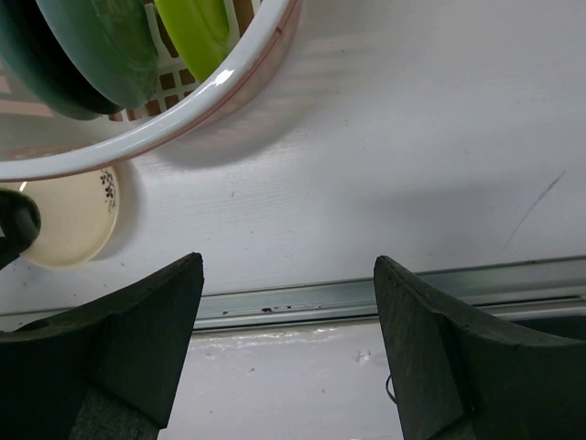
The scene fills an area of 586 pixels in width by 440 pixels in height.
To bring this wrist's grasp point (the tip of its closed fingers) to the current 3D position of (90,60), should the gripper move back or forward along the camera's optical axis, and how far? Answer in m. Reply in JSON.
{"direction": "forward", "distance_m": 0.097}

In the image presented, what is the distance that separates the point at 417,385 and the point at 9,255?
0.45 m

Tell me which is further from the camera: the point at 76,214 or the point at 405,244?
the point at 76,214

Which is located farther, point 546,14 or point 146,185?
point 146,185

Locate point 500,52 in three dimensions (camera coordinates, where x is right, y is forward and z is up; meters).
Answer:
(0.188, 0.335, 0.155)

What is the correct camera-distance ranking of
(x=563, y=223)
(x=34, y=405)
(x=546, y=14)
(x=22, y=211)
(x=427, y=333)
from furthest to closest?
(x=22, y=211) > (x=563, y=223) > (x=546, y=14) > (x=427, y=333) > (x=34, y=405)

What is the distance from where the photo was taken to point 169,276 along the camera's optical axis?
0.376ft

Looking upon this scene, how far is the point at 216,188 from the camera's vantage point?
1.286 feet

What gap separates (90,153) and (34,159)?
0.04m

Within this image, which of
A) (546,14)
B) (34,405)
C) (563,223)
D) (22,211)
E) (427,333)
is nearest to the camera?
(34,405)

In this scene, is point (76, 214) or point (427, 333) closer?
point (427, 333)

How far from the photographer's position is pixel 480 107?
1.134 feet

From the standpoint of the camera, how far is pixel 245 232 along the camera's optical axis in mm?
398

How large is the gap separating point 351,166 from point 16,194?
1.238ft

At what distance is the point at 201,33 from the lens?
9.89 inches

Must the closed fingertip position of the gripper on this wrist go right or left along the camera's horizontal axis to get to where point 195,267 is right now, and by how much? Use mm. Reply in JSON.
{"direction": "left", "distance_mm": 35}

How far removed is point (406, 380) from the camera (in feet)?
0.34

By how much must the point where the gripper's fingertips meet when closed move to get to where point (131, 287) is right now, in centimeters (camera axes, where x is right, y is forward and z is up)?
(-4.4, -4.3, -0.2)

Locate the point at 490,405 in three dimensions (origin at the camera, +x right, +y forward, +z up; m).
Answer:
(0.033, 0.061, -0.032)

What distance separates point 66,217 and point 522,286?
51.8 cm

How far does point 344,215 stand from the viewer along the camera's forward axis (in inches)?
15.02

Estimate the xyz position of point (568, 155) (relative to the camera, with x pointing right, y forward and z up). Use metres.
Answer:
(0.259, 0.345, 0.060)

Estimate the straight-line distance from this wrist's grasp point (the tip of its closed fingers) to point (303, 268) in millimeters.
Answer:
252

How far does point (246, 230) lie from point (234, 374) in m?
0.18

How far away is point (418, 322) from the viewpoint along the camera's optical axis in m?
0.09

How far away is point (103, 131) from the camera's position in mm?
384

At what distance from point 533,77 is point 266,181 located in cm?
27.7
